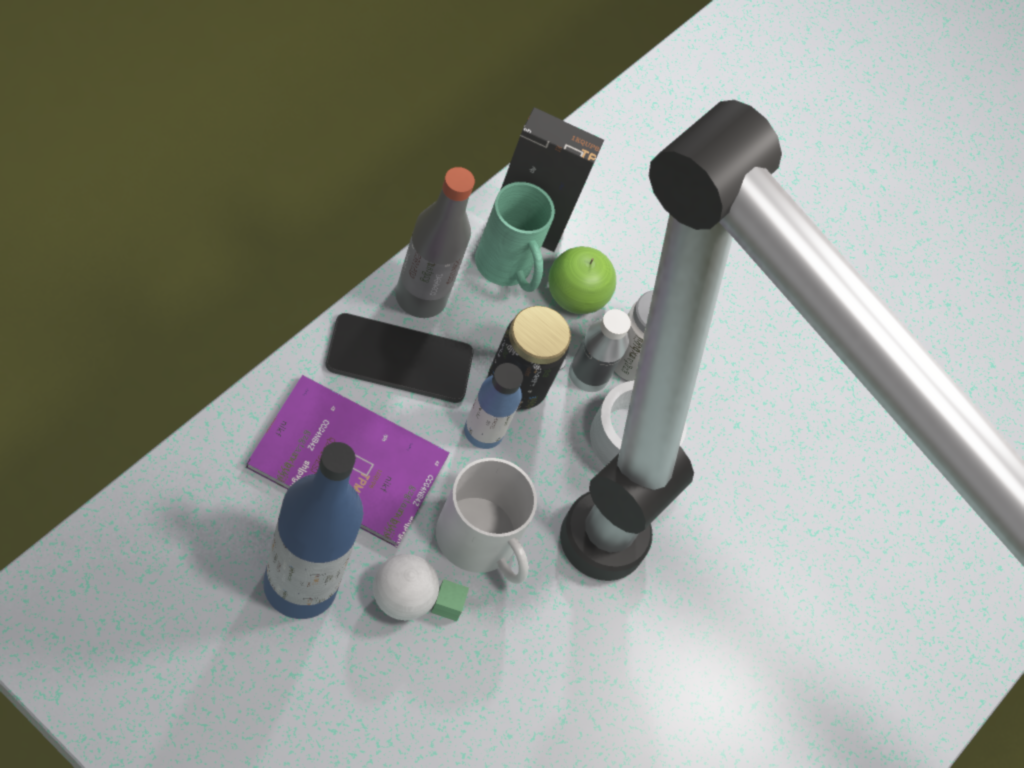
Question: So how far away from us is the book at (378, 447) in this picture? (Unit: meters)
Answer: Around 1.87 metres.

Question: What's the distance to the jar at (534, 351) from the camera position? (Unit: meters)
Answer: It's 1.84 metres away.

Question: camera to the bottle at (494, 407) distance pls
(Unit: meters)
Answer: The camera is 1.83 metres from the bottle at (494, 407).

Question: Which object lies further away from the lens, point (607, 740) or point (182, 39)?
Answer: Point (182, 39) sits farther back.

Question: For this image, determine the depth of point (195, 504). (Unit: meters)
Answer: Depth: 1.81 metres.

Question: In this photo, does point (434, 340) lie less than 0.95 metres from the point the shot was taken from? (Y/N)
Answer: N.

